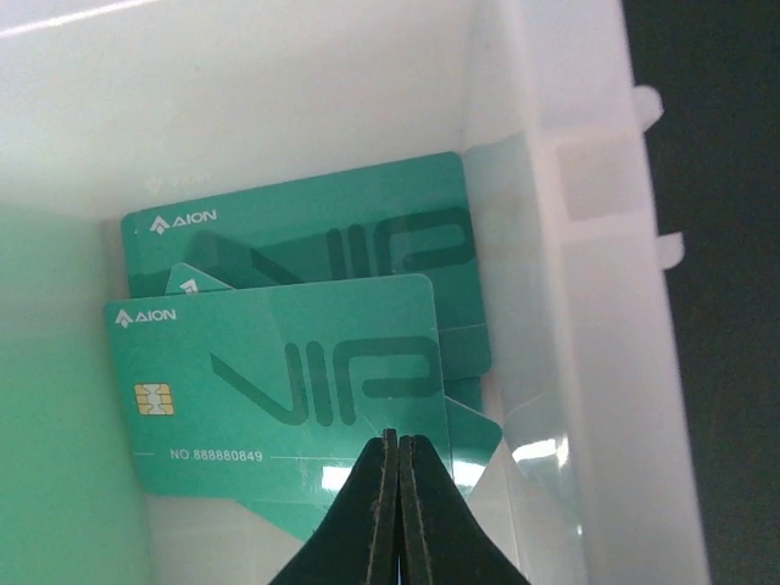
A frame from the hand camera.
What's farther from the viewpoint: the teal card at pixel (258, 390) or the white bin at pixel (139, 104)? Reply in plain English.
Comparing how far the teal card at pixel (258, 390) and the white bin at pixel (139, 104) are from the camera, the farther is the teal card.
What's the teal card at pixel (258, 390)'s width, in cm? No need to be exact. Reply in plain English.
The estimated width of the teal card at pixel (258, 390) is 5 cm.
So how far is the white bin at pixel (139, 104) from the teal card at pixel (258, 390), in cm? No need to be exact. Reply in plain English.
The Euclidean distance from the white bin at pixel (139, 104) to the teal card at pixel (258, 390) measures 7 cm.
